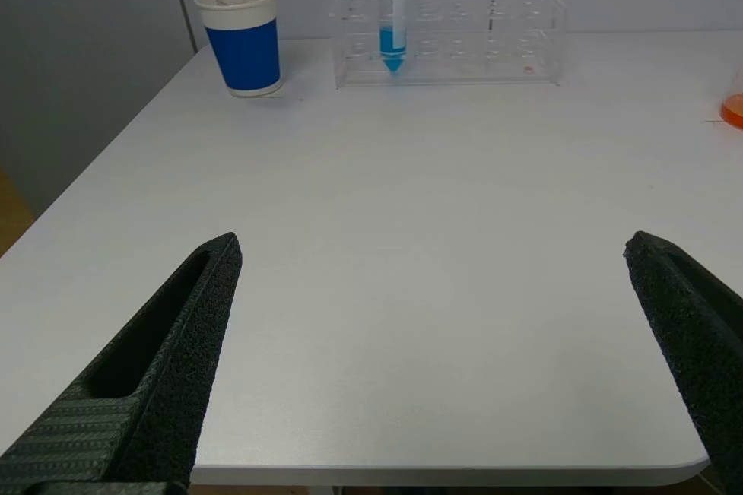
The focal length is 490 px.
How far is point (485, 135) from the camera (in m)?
0.435
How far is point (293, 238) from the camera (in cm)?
33.4
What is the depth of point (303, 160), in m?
0.414
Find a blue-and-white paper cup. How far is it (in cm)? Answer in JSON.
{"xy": [240, 25], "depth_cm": 46.9}
